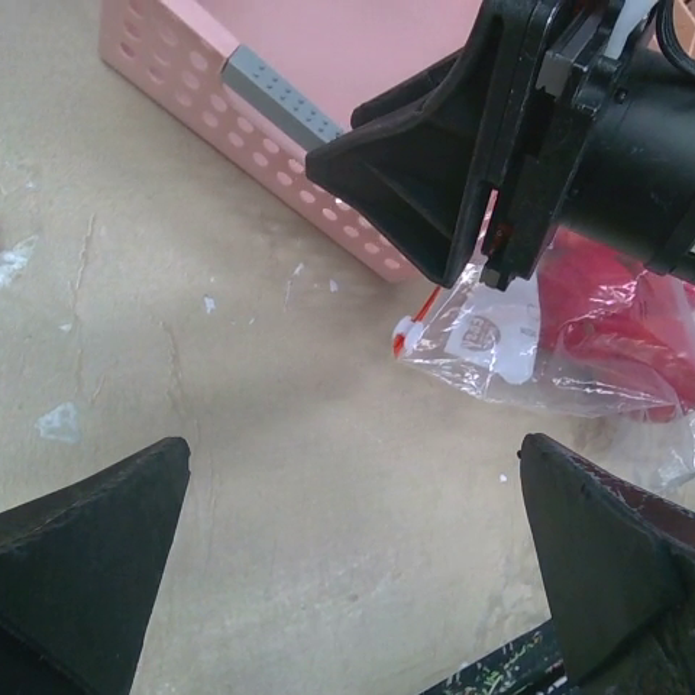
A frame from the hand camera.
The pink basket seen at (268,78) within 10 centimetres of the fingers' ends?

no

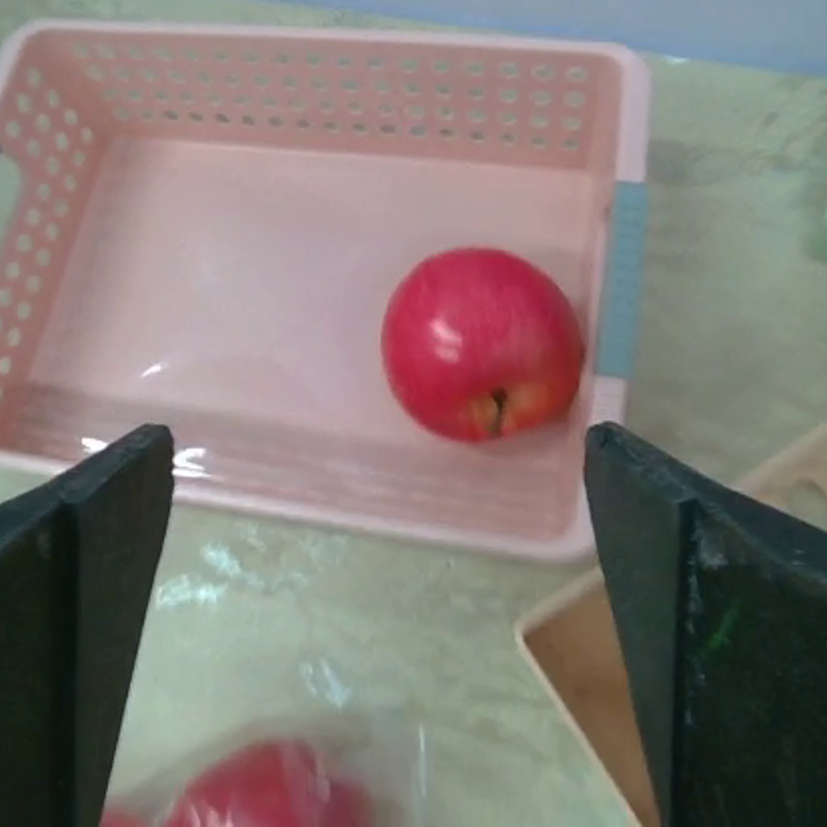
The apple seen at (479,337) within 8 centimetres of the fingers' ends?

no

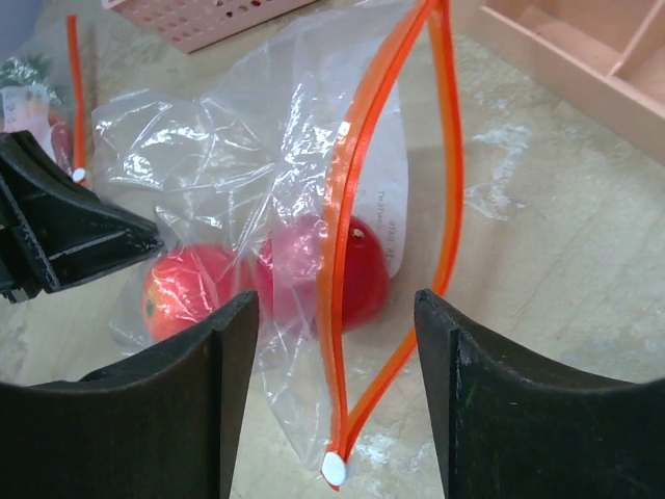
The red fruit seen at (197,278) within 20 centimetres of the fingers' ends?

yes

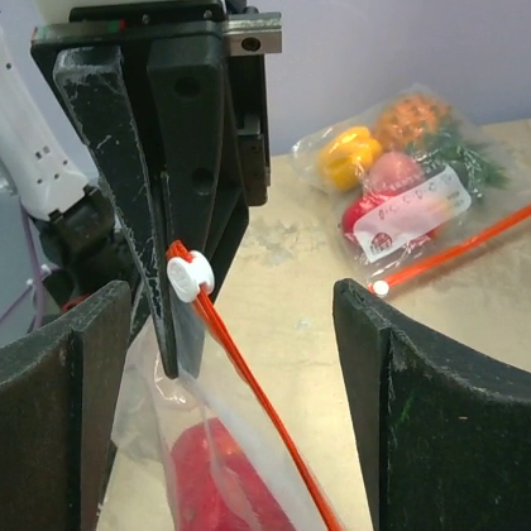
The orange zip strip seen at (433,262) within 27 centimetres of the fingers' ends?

no

